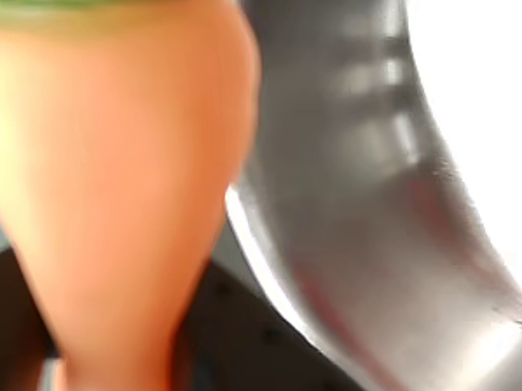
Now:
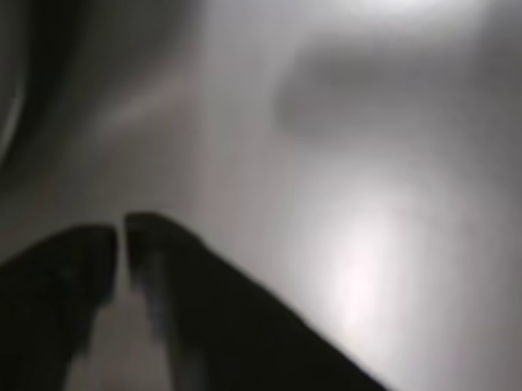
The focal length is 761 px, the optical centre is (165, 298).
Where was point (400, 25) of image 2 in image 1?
out of view
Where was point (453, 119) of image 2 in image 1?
out of view
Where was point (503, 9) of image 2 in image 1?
out of view
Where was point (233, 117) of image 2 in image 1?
out of view
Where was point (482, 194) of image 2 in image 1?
out of view
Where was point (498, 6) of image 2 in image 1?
out of view
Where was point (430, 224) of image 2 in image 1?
out of view
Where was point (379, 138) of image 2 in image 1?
out of view
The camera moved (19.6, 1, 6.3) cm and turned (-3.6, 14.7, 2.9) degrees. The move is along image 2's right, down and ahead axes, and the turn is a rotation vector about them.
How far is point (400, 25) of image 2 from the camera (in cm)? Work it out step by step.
In image 1: out of view, so can't triangulate
Depth ≈ 12.0 cm
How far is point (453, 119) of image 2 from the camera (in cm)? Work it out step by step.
In image 1: out of view, so can't triangulate
Depth ≈ 12.4 cm
